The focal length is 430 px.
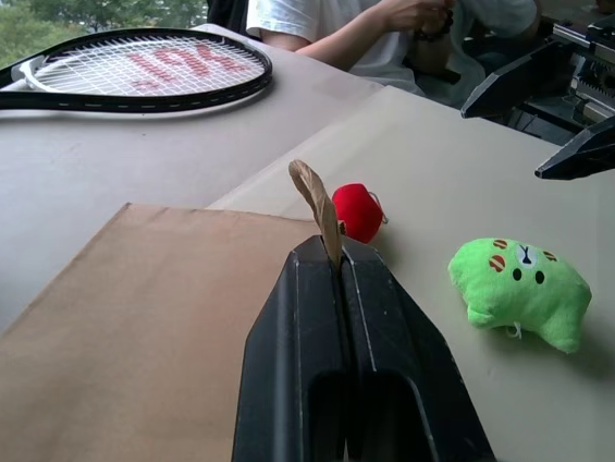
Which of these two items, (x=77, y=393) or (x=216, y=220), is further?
(x=216, y=220)

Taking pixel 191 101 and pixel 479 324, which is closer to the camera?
pixel 479 324

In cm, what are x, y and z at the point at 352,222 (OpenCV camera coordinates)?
(3.4, -0.6, 33.0)

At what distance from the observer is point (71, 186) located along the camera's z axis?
342 millimetres

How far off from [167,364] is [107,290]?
0.069 m

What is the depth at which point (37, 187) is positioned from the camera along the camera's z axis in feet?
1.090

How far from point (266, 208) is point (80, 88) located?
0.845 feet

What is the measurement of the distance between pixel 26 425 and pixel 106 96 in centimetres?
33.9

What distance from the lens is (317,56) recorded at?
765mm

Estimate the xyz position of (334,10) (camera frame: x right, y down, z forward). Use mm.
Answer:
(54, -444, 855)

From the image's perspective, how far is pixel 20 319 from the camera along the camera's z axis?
0.245 m

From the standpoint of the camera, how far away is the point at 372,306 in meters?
0.068

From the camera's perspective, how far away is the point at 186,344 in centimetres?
24.6

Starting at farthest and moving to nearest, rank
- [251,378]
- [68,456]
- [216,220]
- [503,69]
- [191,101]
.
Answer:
[191,101]
[216,220]
[503,69]
[68,456]
[251,378]

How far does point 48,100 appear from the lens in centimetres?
40.8

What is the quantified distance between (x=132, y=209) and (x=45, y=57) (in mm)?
274

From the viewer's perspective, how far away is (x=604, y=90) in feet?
0.777

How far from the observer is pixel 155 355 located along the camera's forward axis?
0.236 meters

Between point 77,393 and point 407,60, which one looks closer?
point 77,393

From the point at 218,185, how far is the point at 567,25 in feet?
0.905

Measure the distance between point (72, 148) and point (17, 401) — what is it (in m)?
0.254

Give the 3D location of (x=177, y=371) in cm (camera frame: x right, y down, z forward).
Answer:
(-7.1, 7.7, 23.2)

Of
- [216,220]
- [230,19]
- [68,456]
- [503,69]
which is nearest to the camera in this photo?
[68,456]
